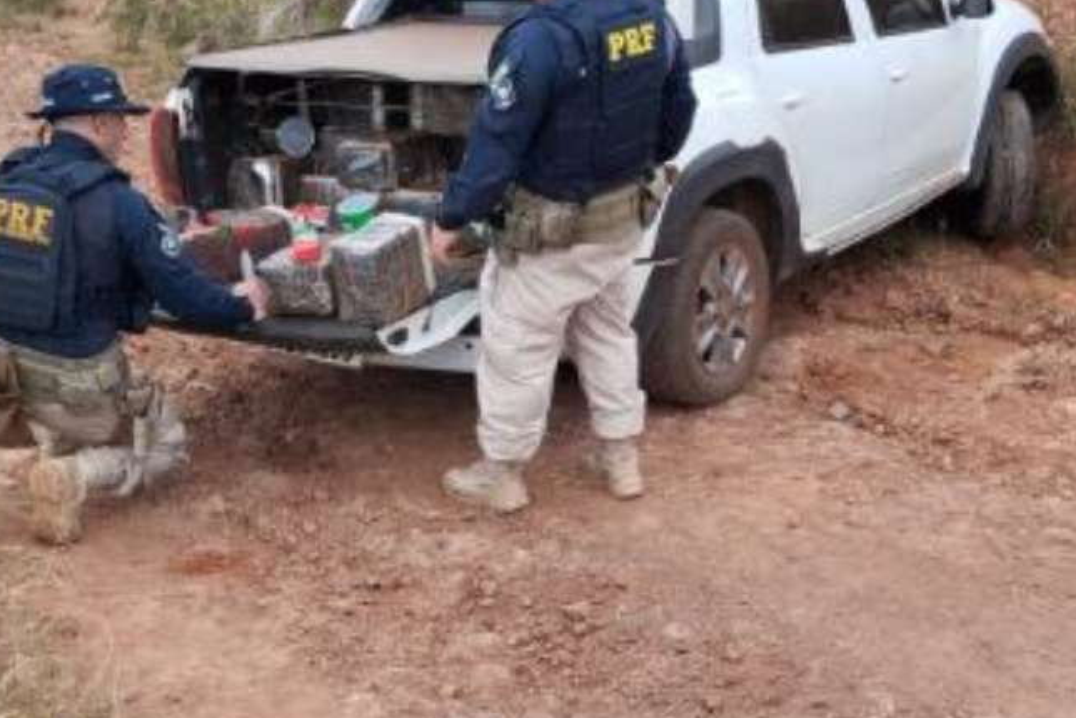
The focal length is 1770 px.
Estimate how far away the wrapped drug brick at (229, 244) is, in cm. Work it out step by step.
Endpoints: (183, 239), (291, 239)
Real span ~ 34.3 cm
Span in pixels = 291 - 183 = 108 px
Depth = focal length * real span / span in pixels = 1770 * 34.3 / 108 = 562.1 cm
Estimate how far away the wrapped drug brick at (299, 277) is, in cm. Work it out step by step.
Endpoints: (255, 273), (327, 273)
Real span ~ 21.6 cm
Span in pixels = 327 - 255 = 72 px
Depth = focal length * real span / span in pixels = 1770 * 21.6 / 72 = 531.0 cm
